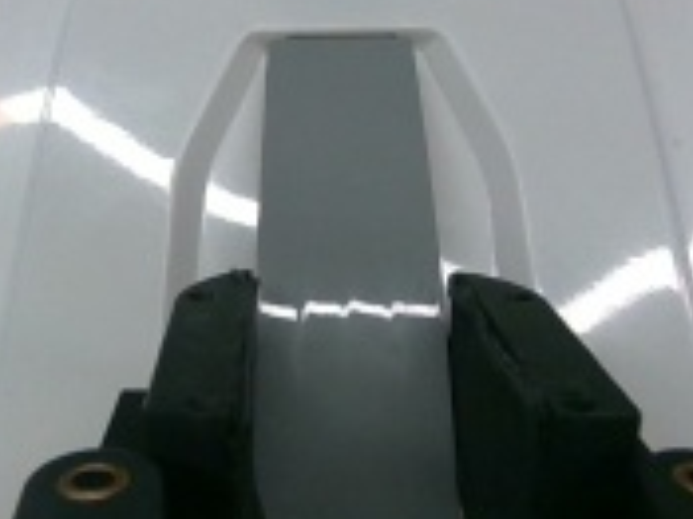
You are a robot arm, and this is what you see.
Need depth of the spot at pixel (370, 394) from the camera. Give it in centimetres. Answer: Approximately 9.9 centimetres.
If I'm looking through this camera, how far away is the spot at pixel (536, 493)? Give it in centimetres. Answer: 7.5 centimetres or so.
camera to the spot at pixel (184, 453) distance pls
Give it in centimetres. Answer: Estimated at 7.3 centimetres.
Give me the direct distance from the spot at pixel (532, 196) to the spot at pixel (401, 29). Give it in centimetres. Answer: Best guess: 4.4 centimetres.
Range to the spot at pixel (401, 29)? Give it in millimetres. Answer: Around 166 millimetres.
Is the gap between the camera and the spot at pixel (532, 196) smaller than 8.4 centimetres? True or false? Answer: False.
